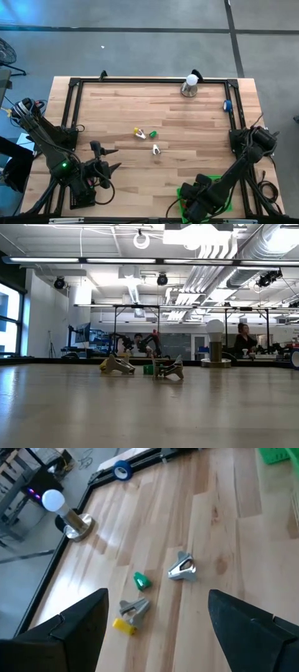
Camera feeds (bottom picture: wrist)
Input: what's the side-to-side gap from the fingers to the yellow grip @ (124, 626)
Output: 36 millimetres left.
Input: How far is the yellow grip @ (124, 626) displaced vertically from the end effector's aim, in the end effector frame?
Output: 167 millimetres down.
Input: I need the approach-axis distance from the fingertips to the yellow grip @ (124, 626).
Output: Approx. 205 millimetres.
